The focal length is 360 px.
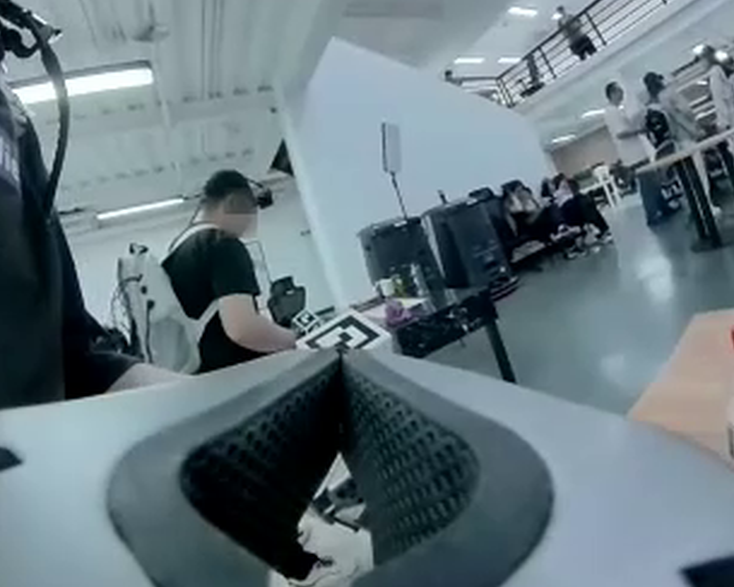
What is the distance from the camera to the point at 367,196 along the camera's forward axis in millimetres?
3252

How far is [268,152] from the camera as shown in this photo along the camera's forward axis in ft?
12.71

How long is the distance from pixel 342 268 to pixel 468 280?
4.101ft

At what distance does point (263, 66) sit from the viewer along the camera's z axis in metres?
2.55

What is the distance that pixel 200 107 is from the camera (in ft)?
9.15

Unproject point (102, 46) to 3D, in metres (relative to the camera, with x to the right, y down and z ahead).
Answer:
(-1.760, -1.488, 1.655)

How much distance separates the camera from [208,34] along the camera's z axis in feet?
6.31

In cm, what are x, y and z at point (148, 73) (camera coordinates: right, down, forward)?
(-132.6, -123.3, 167.1)

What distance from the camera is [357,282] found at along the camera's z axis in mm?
3186

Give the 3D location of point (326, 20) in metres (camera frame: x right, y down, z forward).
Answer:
(-0.261, -1.730, 1.879)

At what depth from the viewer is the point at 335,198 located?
3.09 m

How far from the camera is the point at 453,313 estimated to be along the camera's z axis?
1540 millimetres

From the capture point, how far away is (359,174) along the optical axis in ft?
10.57

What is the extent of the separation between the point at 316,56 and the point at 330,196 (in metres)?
1.19
